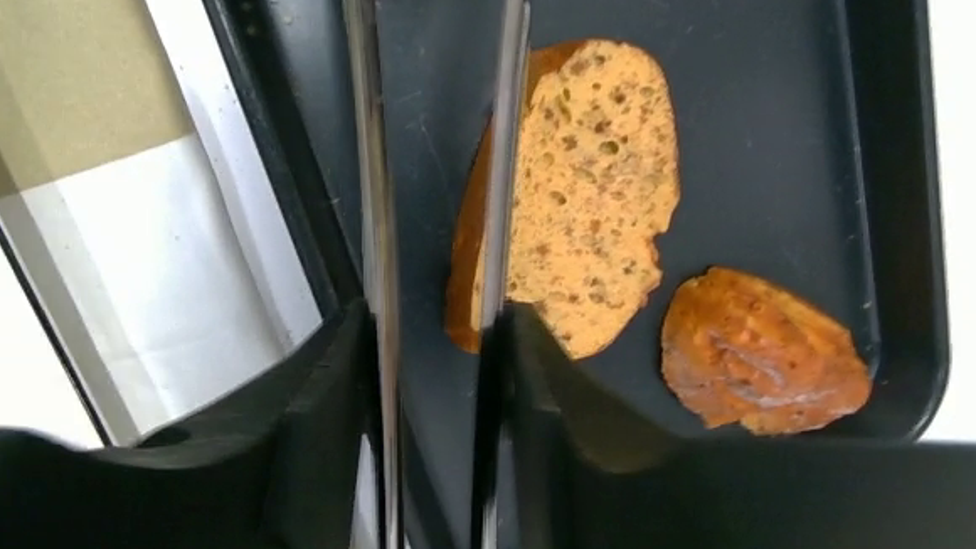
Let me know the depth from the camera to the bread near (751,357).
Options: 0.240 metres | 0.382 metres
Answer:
0.240 metres
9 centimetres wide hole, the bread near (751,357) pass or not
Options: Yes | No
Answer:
Yes
